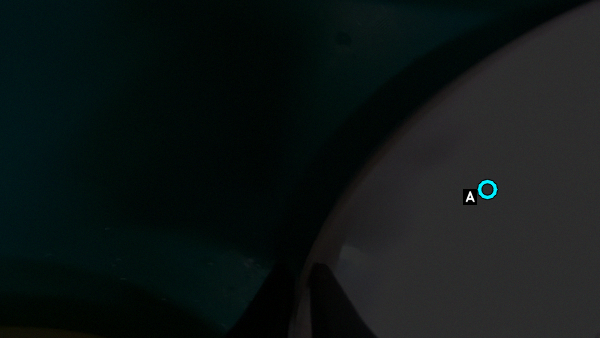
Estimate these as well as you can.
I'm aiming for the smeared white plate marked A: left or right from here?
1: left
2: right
2
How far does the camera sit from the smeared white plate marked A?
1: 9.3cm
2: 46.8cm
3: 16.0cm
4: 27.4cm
1
